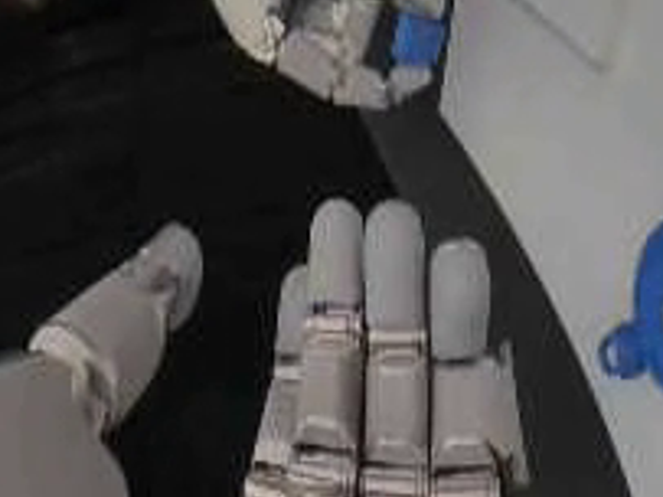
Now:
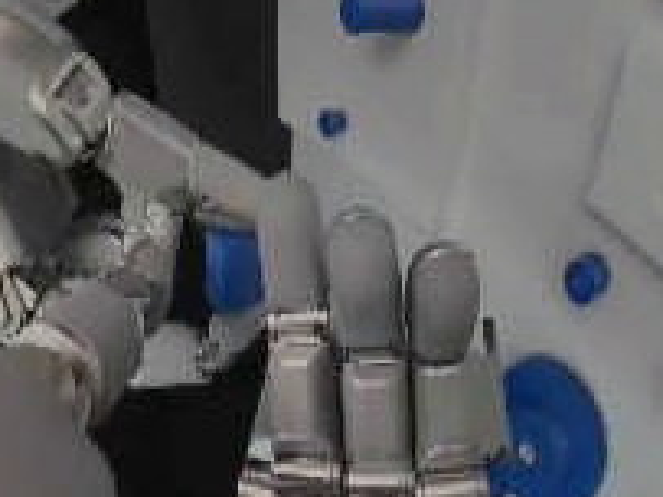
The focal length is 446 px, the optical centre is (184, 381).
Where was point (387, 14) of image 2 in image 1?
out of view
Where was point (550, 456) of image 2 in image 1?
out of view
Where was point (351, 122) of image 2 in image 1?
out of view
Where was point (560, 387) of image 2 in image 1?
out of view
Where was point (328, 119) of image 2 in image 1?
out of view
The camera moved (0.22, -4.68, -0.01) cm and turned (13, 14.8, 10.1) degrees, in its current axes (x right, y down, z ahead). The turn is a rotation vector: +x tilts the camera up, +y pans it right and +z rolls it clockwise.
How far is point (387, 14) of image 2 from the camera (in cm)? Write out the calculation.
Same point in image 1: out of view, so can't triangulate
Depth ≈ 14.7 cm
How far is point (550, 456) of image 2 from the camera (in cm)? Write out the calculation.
Same point in image 1: out of view, so can't triangulate
Depth ≈ 14.4 cm
